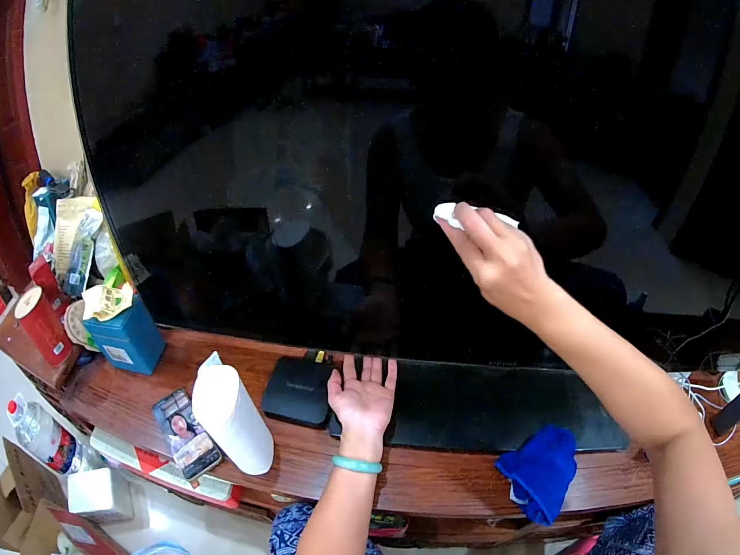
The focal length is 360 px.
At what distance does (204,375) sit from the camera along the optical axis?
38.3cm

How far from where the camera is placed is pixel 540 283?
309mm

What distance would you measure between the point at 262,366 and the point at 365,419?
0.241 meters

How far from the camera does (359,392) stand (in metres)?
0.499

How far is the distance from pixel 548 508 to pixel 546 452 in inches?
3.48

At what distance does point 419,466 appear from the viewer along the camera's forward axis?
0.459 metres

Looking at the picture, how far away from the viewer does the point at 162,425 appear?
485mm

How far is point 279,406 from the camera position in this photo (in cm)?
52.7

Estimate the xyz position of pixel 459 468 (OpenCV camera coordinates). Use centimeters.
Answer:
(12.2, 27.7, 44.9)

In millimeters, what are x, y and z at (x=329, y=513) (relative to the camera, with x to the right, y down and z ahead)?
(-61, 288, 367)

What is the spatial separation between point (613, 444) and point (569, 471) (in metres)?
0.119

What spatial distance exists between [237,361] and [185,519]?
0.577m

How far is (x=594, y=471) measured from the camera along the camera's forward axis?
1.363 ft

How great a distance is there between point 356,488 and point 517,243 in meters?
0.342

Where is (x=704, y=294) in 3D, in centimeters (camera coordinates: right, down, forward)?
(85.4, 3.1, 60.9)

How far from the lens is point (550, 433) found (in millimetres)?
451

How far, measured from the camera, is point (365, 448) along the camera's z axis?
41.7 cm
